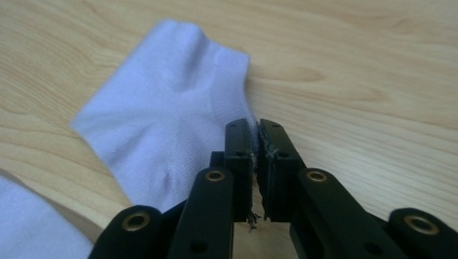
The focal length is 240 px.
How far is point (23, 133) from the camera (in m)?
0.140
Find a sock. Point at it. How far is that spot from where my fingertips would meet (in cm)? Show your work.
Where the fingertips would meet: at (247, 143), depth ≈ 11.2 cm
Sock: at (150, 123), depth ≈ 10.1 cm
Forward = object depth − fingertip depth = 10.1 − 11.2 = -1.1 cm
Right of the fingertips ≈ -4.2 cm
Down from the fingertips ≈ -0.9 cm
Straight-line distance = √(forward² + right² + down²) = √((-1.1)² + (-4.2)² + (-0.9)²) = 4.4 cm
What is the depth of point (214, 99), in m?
0.105
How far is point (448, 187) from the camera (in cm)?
11.3
